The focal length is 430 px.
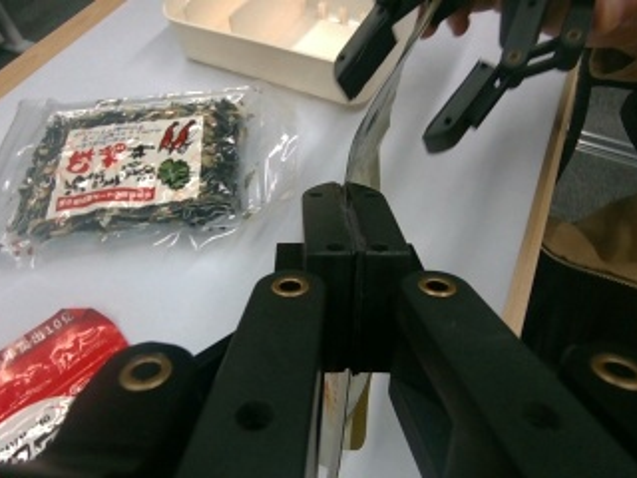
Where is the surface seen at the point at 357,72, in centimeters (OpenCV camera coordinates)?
(1.9, -8.0, 20.9)

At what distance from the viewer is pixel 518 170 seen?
0.351 meters

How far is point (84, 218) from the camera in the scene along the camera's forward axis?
1.049ft

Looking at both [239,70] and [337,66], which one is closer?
[337,66]

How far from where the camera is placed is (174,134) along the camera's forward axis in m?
0.369

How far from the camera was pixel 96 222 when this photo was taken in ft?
1.041

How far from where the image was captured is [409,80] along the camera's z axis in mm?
420

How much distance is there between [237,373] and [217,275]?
257 mm

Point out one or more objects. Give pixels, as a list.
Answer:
- pouch [379, 126]

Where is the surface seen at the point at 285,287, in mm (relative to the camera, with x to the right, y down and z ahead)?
(-6, 9, 79)

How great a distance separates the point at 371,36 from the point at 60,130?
0.310m

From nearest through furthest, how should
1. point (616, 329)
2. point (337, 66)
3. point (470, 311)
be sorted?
1. point (470, 311)
2. point (337, 66)
3. point (616, 329)

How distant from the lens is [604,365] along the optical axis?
0.202 ft

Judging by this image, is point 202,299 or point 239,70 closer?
point 202,299

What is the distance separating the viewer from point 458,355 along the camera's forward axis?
6.0cm

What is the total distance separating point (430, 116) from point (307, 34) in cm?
17.3

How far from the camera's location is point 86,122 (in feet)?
1.255

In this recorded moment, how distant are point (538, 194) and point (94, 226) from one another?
0.340 m
